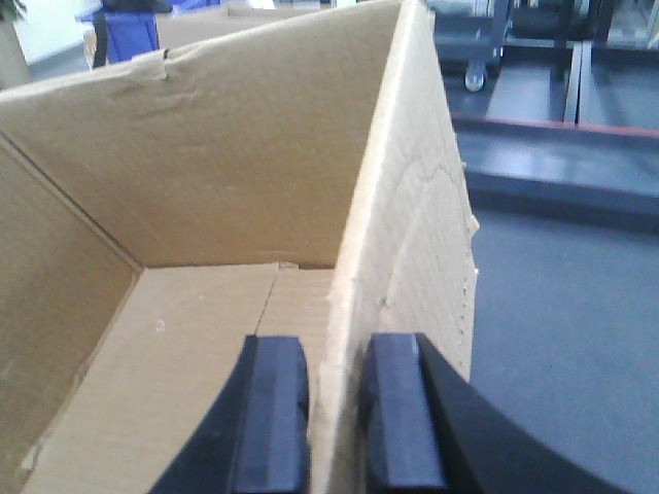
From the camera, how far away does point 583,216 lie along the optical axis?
828 mm

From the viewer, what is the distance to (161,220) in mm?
400

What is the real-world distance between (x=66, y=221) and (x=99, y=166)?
57mm

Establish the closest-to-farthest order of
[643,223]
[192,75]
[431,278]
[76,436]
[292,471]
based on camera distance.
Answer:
[292,471], [431,278], [192,75], [76,436], [643,223]

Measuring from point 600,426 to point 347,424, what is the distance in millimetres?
556

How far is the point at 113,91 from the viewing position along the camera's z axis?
0.313 metres

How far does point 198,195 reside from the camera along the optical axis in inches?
14.32

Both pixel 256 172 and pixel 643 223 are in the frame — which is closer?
pixel 256 172

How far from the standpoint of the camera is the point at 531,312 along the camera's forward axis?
2.191ft

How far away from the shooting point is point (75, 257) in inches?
15.50

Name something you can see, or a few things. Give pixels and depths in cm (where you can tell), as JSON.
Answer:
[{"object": "belt", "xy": [566, 309], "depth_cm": 66.8}, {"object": "wheeled cart", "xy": [494, 41]}]

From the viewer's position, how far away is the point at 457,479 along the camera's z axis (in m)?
0.069

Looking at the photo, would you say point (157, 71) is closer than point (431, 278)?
No

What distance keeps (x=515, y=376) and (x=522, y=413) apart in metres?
0.047

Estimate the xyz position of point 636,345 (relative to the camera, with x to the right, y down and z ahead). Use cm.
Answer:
(37.4, 14.0, 62.5)

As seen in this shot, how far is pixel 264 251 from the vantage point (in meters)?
0.404

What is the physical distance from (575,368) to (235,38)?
534mm

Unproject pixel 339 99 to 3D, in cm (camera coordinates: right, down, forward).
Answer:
(0.5, -6.8, 26.6)
